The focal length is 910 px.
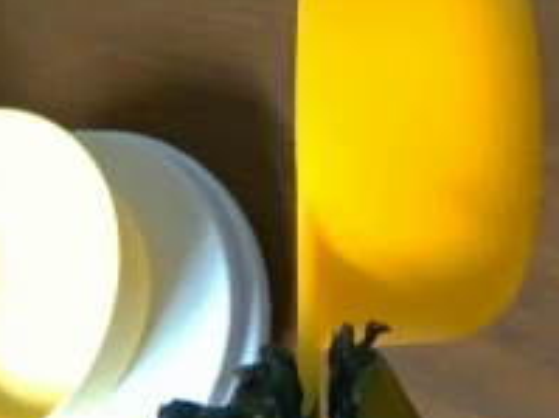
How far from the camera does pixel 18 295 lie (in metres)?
0.34

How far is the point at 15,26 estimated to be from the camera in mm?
432

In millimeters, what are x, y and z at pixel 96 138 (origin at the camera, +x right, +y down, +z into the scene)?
(-72, -29, 363)

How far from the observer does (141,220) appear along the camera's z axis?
0.34 meters

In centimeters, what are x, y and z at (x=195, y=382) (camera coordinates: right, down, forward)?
(-2.8, 5.8, 31.9)

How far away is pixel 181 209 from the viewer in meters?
0.34

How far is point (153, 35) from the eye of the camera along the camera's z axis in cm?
40.6

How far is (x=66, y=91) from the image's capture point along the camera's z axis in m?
0.41

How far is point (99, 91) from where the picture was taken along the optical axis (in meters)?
0.41

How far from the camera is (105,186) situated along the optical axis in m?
0.29

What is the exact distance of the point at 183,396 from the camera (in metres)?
0.32
